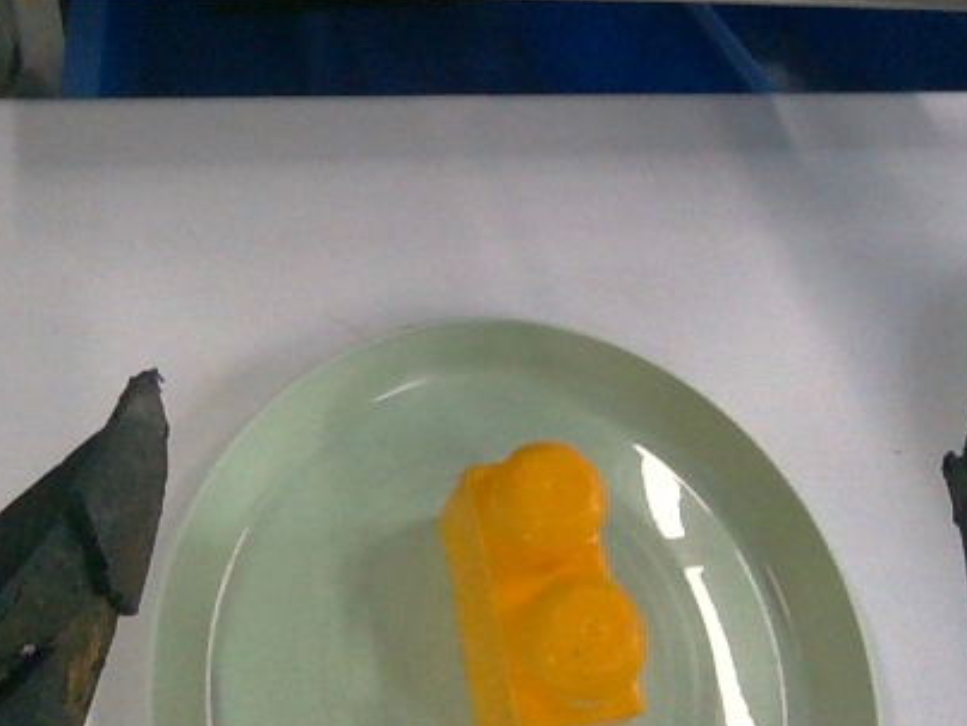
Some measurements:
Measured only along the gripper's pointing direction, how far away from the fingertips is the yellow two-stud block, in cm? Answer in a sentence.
Only counting the approach direction, the yellow two-stud block is forward of the fingertip plane by 6.0 centimeters.

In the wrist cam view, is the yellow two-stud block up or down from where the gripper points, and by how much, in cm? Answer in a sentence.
The gripper's vertical error to the yellow two-stud block, expressed in its own frame, is 10.3 centimeters down.

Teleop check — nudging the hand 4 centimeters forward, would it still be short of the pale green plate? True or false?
true

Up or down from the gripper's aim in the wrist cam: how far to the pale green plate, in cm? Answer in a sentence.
In the eye-in-hand camera, the up/down gap between the gripper's aim and the pale green plate is 13.4 centimeters down.

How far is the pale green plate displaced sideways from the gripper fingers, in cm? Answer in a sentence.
I need to move sideways to line up with the pale green plate, and the move is 5.0 centimeters left.

